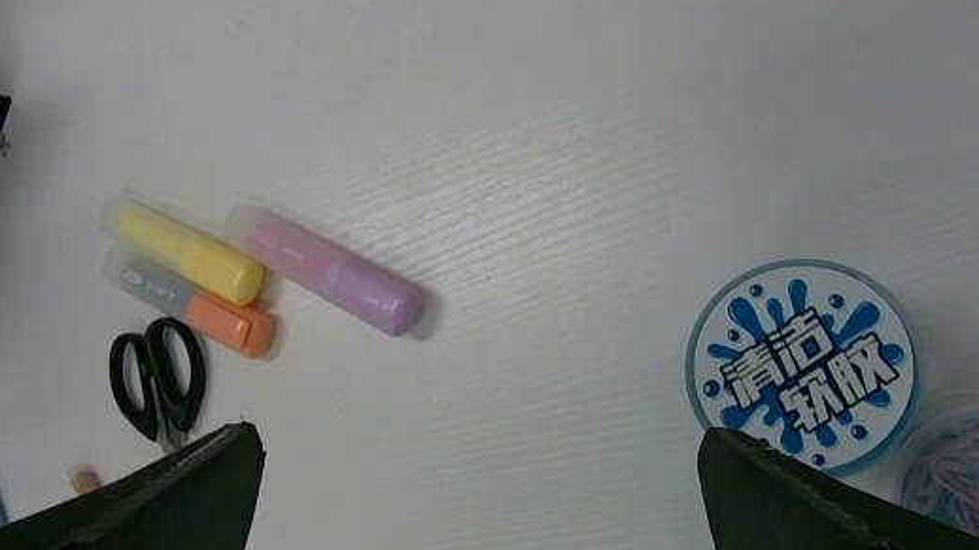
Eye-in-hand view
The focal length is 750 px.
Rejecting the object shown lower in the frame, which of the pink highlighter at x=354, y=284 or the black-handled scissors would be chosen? the pink highlighter
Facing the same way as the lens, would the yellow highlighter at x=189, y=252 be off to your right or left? left
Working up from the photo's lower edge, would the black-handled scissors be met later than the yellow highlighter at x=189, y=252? no
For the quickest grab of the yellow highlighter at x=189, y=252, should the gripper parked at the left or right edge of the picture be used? left
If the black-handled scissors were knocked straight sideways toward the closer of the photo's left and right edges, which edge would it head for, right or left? left
